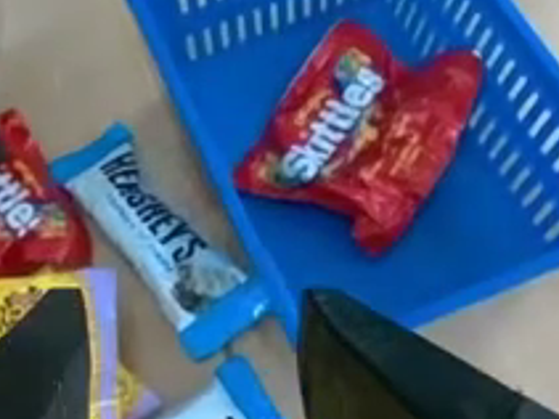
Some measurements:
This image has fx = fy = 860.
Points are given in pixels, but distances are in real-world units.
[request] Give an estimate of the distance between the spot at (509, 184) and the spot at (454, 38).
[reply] 5.6 centimetres
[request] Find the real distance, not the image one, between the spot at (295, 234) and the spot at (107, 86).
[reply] 9.9 centimetres
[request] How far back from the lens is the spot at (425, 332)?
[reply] 30.5 centimetres
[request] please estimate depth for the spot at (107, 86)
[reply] 34.3 centimetres
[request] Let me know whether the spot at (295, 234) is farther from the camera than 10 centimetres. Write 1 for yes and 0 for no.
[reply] 1
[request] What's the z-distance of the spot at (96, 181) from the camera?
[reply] 30.9 centimetres
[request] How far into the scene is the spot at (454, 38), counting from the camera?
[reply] 32.4 centimetres
